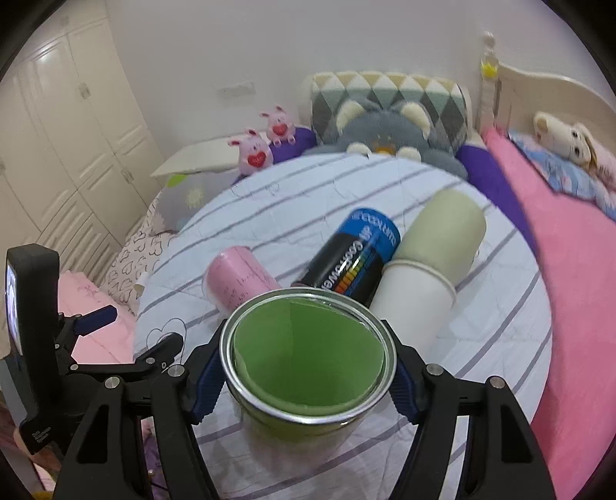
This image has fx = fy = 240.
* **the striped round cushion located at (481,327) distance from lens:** 185 millimetres
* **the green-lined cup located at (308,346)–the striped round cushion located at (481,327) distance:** 195 millimetres
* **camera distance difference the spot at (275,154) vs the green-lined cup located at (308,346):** 652 millimetres
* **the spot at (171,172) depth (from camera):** 1227 millimetres
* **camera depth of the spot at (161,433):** 45 millimetres
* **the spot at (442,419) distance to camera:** 51 millimetres
